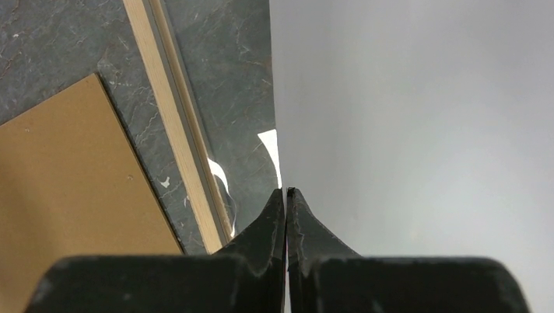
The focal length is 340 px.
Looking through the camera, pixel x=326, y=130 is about 24 cm away.
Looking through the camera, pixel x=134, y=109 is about 28 cm away.
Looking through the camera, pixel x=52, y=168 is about 32 cm away.
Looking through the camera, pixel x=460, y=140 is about 21 cm away.
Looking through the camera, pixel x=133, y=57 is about 27 cm away.
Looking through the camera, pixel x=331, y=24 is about 22 cm away.
